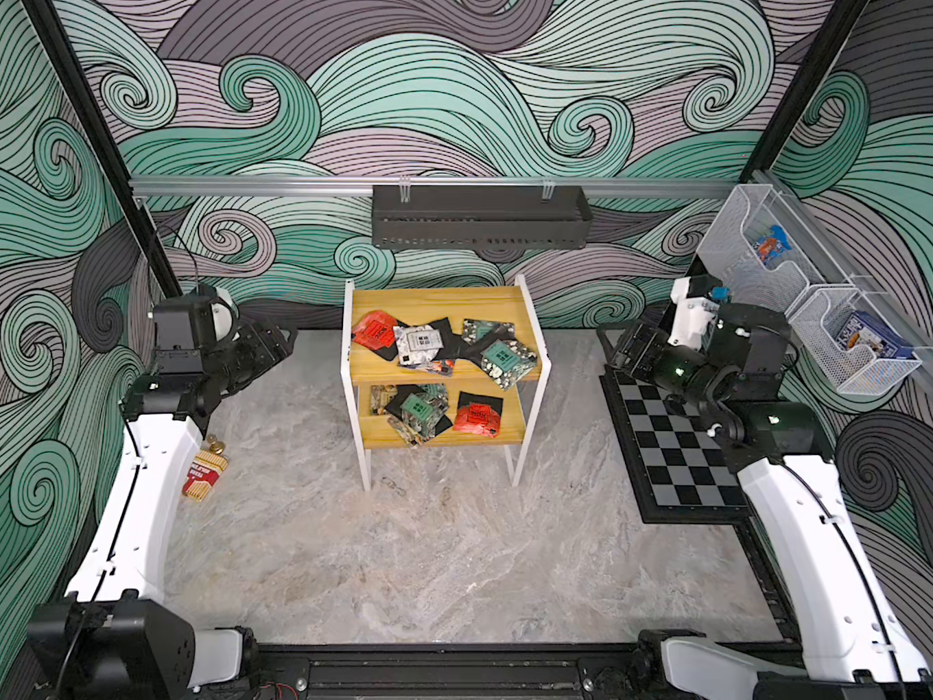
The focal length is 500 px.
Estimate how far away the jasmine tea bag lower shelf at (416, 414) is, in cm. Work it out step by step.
Actual size ≈ 11.9 cm
Edge pixels: (382, 416), (450, 413)
Apparent size = sqrt((450 - 382)^2 + (416 - 413)^2) = 68 px
Depth = focal length * actual size / apparent size = 500 * 11.9 / 68 = 87.5 cm
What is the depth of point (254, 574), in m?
0.862
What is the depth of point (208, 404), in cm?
54.6
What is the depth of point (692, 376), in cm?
56.9
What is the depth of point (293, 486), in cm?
97.4
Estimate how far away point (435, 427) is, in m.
0.855
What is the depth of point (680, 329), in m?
0.618
